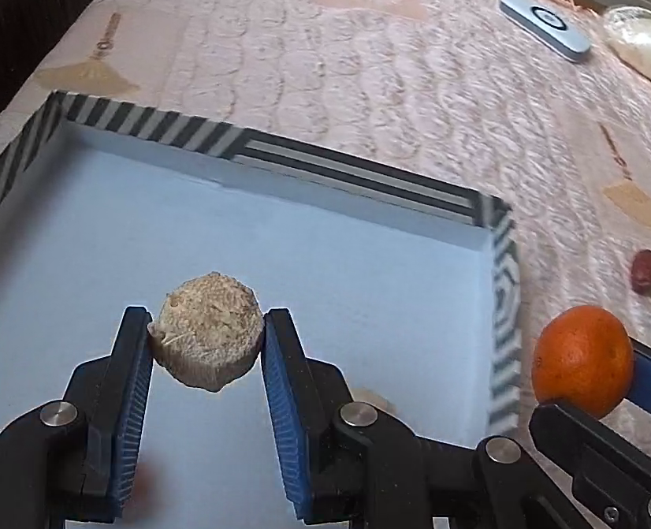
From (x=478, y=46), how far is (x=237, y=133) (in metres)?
0.260

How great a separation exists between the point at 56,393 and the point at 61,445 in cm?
10.9

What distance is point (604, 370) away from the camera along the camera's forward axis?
11.7 cm

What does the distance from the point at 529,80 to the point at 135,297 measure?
13.27 inches

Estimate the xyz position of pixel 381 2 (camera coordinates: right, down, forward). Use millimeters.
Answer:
(58, -218, 372)

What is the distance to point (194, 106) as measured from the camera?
0.848ft

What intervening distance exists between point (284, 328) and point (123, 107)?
14.6 cm

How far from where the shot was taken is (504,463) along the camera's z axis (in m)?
0.077

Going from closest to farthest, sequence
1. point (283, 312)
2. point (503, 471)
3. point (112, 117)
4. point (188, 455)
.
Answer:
point (503, 471)
point (283, 312)
point (188, 455)
point (112, 117)

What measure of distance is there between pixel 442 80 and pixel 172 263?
0.755 ft

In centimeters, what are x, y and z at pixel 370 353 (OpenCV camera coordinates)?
(1.9, 3.6, 19.8)

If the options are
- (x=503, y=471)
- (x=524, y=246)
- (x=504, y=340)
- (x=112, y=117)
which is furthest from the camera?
(x=524, y=246)

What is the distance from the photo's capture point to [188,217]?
0.703 ft

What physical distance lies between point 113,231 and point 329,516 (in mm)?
169

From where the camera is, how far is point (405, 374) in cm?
19.6

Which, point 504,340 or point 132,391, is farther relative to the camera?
point 504,340

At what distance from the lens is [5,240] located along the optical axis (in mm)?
181

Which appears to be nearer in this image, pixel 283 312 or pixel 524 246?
pixel 283 312

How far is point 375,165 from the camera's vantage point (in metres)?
0.207

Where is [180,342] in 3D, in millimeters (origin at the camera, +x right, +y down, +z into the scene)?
(-33, 18, 108)

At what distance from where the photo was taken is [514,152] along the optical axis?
0.958 ft

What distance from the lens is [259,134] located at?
0.203 metres
